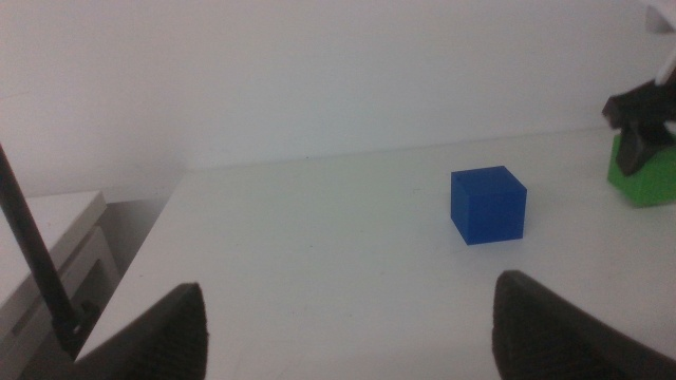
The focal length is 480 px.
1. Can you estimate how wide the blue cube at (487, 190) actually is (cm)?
Approx. 6.8 centimetres.
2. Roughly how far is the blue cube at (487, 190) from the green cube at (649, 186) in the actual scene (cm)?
Approx. 15.2 centimetres.
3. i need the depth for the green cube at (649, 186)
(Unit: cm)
Approx. 43.7 centimetres.
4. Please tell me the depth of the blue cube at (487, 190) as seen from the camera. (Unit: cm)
Approx. 42.1 centimetres.
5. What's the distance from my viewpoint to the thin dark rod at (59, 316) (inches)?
Approx. 17.5 inches.
